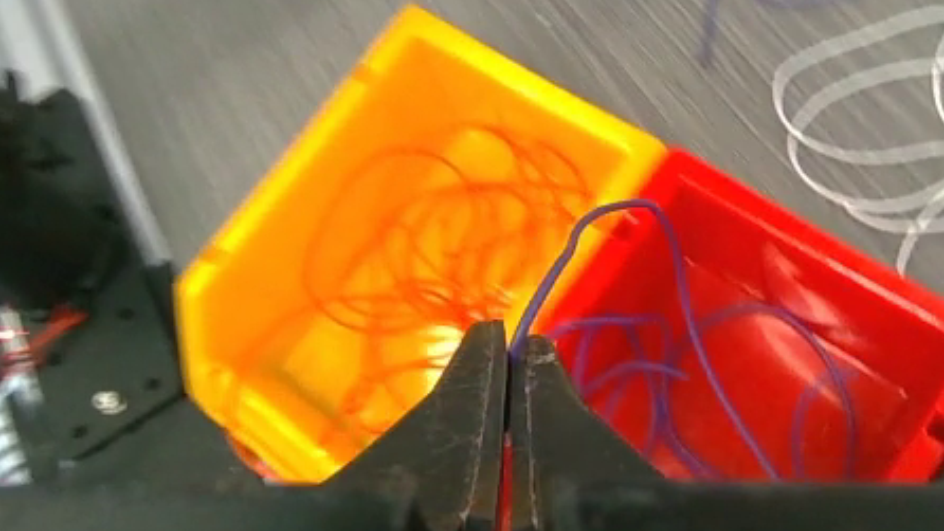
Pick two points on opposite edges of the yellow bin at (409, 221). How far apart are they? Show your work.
Real span: about 18.3 cm
Edge pixels: (229, 433), (540, 78)
Span in the image = sqrt((540 - 229)^2 + (433 - 78)^2) = 472 px
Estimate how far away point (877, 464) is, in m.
0.288
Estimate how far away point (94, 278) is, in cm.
38.5
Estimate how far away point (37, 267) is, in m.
0.354
